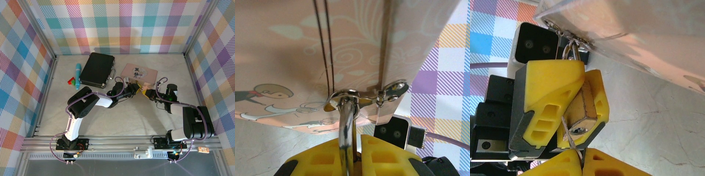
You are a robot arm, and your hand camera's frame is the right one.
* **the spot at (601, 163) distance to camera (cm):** 7
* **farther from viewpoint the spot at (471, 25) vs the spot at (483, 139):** spot at (471, 25)
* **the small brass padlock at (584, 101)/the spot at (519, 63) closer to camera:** small brass padlock at (584, 101)
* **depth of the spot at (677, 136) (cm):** 17
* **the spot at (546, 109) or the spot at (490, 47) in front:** spot at (546, 109)
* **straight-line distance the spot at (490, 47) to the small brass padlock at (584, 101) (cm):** 80
